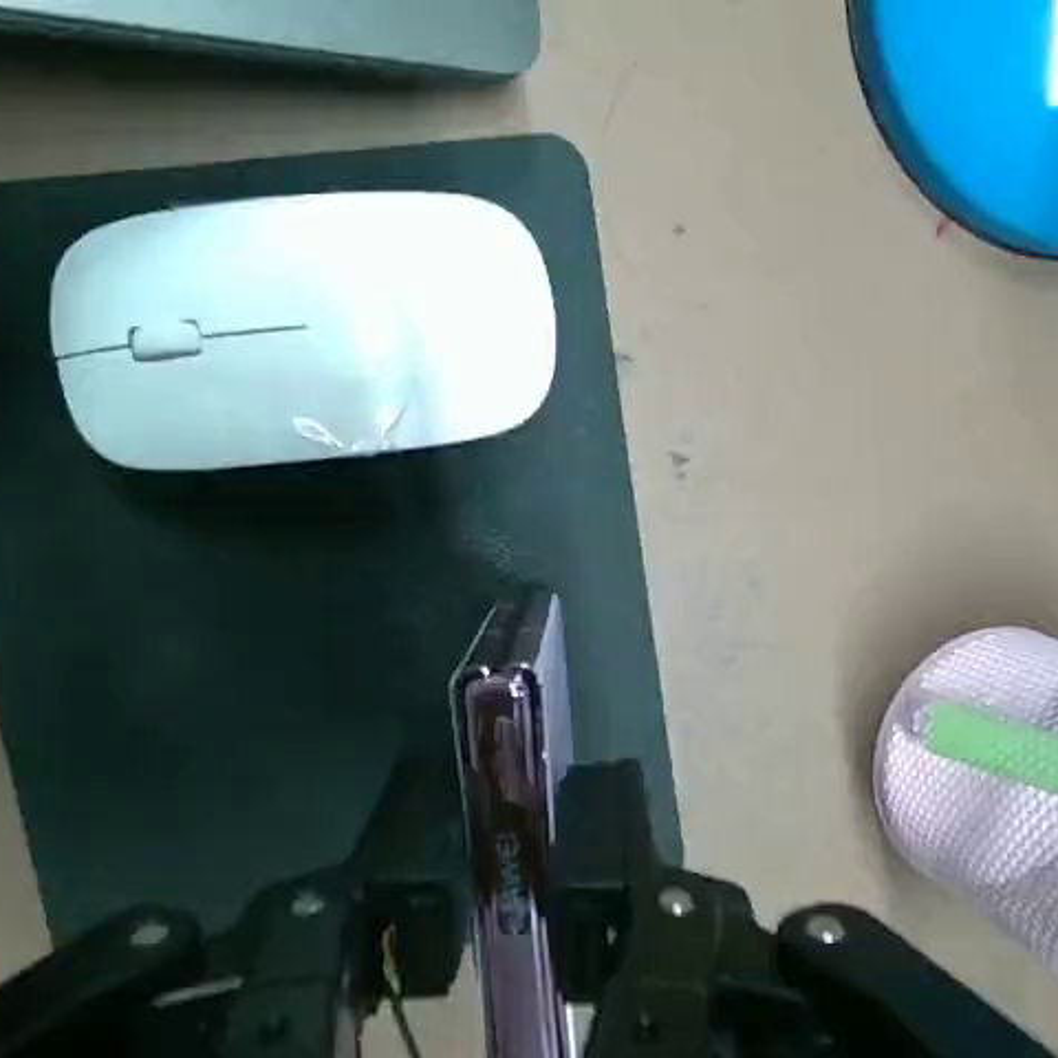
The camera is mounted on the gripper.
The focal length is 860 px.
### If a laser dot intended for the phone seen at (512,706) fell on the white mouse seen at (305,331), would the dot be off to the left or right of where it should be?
left

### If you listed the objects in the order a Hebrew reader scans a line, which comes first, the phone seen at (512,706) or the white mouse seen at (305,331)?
the phone

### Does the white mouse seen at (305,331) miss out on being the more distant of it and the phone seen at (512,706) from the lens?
no

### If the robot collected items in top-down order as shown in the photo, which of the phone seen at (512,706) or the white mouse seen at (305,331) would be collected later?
the phone

